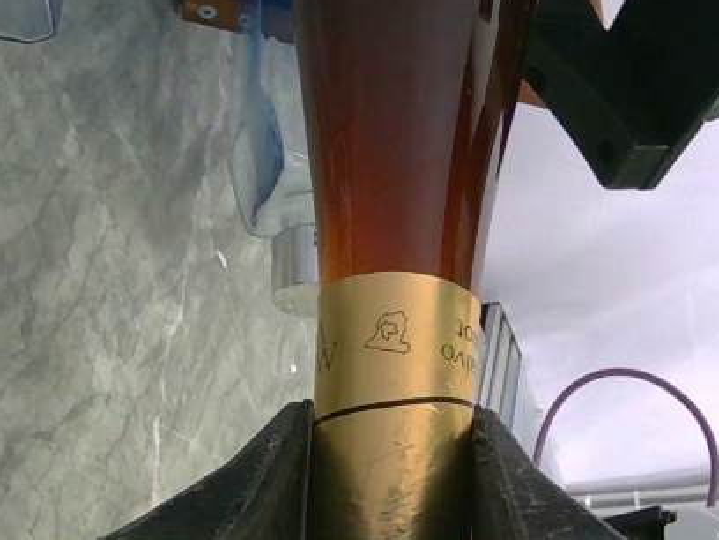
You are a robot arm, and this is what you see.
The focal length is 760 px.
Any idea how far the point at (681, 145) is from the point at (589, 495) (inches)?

around 28.3 inches

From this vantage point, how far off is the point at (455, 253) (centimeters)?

around 13.3 centimeters

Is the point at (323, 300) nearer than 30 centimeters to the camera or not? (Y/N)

Y

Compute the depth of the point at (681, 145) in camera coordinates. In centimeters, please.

around 20.9 centimeters

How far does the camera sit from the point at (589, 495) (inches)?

around 33.1 inches

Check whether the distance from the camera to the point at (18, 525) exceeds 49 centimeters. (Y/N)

N

